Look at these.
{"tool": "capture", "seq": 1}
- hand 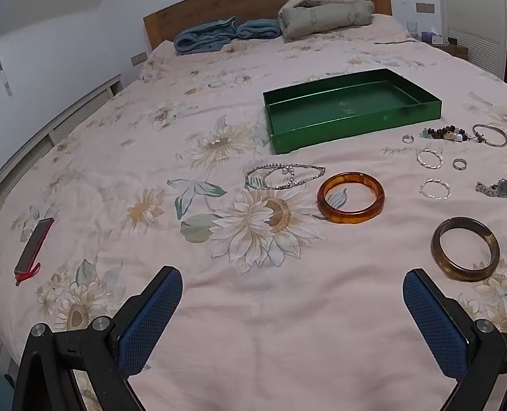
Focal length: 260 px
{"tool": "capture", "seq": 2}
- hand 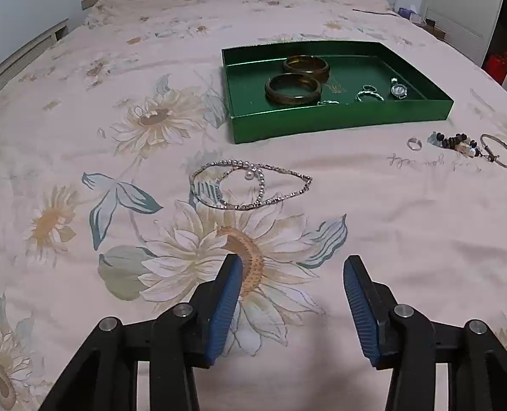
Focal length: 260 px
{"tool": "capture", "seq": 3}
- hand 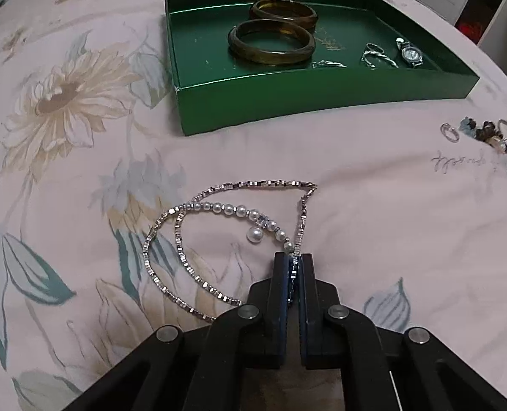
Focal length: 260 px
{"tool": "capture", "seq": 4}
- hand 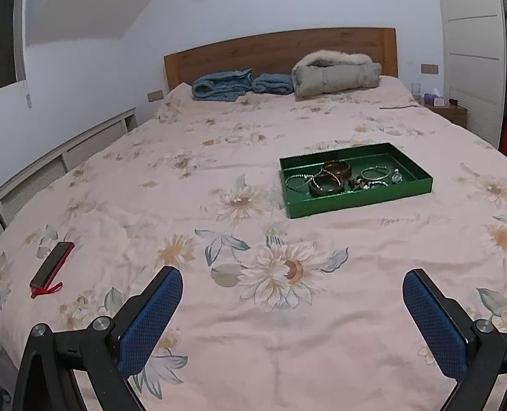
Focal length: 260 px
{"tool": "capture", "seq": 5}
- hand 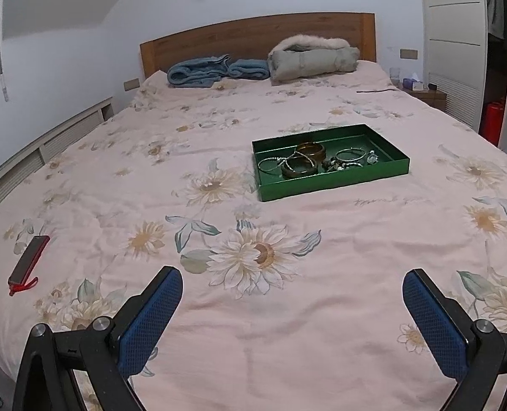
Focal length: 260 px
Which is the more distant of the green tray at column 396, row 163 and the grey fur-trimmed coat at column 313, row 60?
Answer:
the grey fur-trimmed coat
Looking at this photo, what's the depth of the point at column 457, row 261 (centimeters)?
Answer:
25.8 centimeters
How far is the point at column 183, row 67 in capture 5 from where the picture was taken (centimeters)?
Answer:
148.7 centimeters
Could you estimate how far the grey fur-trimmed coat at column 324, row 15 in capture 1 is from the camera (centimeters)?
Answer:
107.3 centimeters
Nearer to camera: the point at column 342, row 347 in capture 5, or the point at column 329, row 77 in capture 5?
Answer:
the point at column 342, row 347 in capture 5
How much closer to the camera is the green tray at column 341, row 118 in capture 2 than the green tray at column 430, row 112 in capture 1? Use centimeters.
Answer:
7.7 centimeters
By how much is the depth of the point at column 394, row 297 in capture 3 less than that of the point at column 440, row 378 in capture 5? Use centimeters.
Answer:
5.6 centimeters
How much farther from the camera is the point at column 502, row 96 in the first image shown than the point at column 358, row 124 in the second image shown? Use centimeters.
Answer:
8.6 centimeters
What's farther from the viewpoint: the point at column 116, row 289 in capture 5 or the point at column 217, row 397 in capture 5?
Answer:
the point at column 116, row 289 in capture 5
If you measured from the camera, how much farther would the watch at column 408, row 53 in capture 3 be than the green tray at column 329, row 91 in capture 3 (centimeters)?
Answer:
6.2 centimeters
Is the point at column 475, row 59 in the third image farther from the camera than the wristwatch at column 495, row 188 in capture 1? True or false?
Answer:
true
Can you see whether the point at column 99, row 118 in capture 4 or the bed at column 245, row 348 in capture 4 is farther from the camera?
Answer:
the point at column 99, row 118 in capture 4
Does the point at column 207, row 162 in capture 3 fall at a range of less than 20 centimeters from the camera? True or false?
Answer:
true
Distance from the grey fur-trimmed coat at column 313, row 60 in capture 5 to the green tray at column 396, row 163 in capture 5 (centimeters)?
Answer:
112.8 centimeters
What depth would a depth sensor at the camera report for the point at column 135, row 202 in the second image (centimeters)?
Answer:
21.9 centimeters
